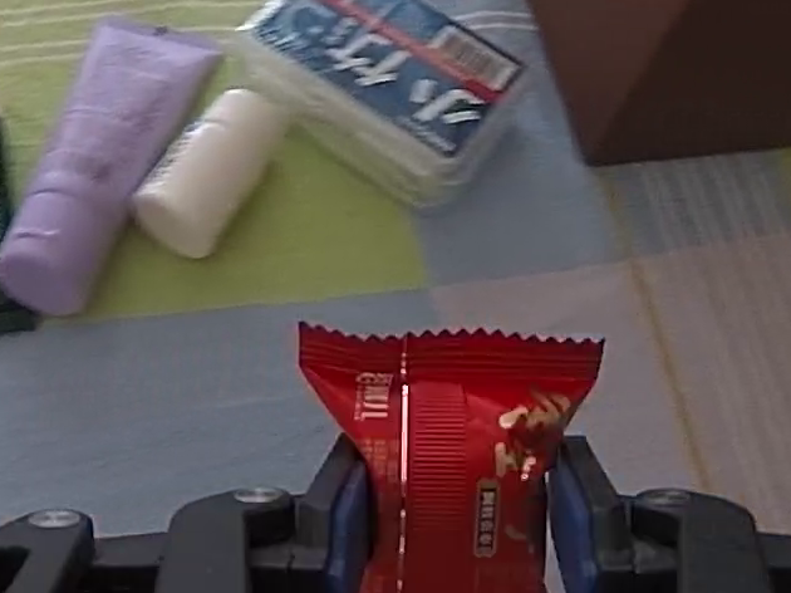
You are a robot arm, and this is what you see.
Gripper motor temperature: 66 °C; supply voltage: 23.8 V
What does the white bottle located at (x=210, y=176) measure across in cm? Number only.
2.8
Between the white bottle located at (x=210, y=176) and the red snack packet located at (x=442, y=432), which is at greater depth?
white bottle
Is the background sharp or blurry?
Somewhat blurry
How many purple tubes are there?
Just one
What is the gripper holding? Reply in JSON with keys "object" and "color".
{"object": "packet", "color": "red"}
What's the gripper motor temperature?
The gripper motor temperature is 66 °C.
